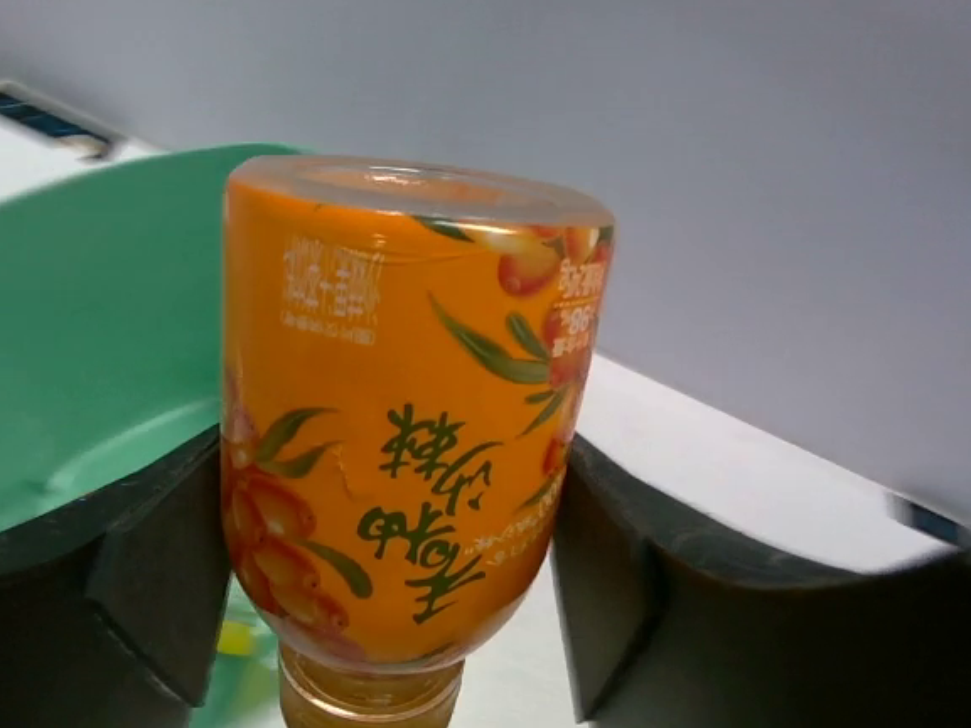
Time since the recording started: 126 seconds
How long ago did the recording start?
126 seconds ago
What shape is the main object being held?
It is roughly a cylinder that narrows toward the neck.
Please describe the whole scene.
A bottle with an orange label is held upside down between two dark gripper fingers. Behind it on the left is a blurry green object that looks like a container. The rest of the background is a pale surface and a plain greyish area.
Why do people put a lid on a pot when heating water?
A lid keeps the heat in, so the water boils sooner.
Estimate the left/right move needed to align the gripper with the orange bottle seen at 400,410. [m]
0.003 right
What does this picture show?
It shows an upside-down orange drink bottle with Chinese writing and fruit pictures on its label, held between dark gripper fingers.
